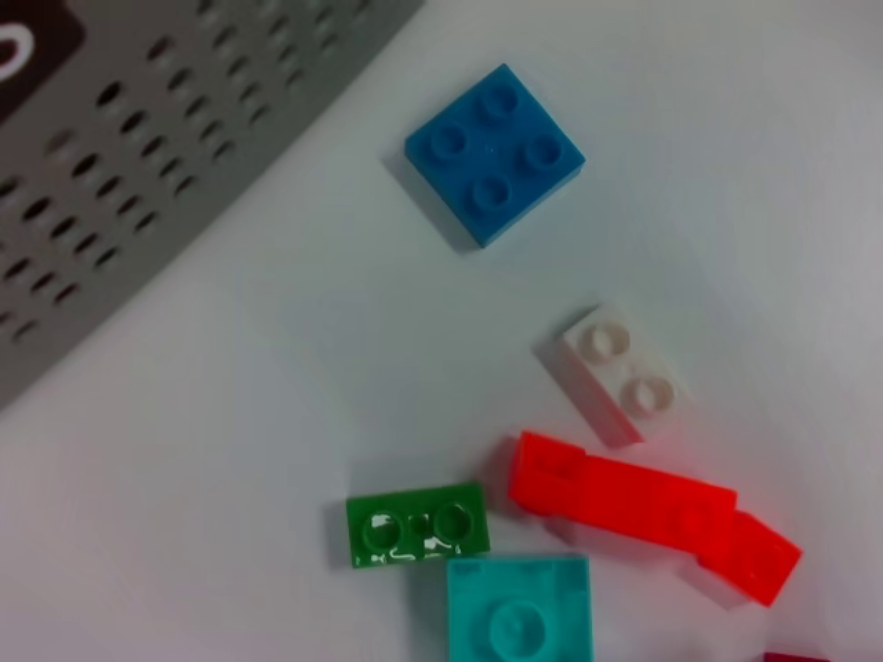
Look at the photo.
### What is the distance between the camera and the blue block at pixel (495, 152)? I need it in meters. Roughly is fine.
Approx. 0.20 meters

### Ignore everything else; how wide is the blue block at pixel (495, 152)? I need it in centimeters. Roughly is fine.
Approx. 3 centimeters

